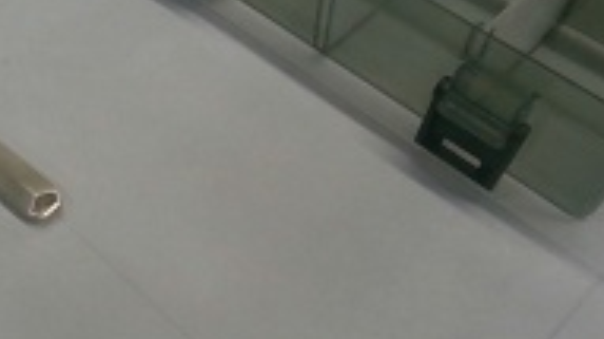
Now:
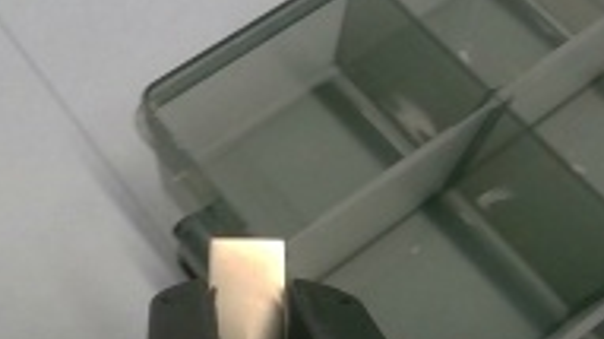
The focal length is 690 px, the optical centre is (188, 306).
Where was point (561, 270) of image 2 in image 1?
out of view
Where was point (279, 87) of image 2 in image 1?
out of view
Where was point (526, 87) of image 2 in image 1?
out of view
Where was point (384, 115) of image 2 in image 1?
out of view
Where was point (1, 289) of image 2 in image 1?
[18, 4]
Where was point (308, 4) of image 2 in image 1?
out of view
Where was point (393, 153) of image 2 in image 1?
out of view
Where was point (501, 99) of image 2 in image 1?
out of view
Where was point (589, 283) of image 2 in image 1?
out of view
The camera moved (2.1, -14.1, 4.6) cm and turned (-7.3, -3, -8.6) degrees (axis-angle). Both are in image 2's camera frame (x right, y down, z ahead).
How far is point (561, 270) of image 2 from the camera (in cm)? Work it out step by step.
Same point in image 1: out of view, so can't triangulate
Depth ≈ 16.8 cm
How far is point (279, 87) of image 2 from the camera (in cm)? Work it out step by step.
Same point in image 1: out of view, so can't triangulate
Depth ≈ 19.5 cm
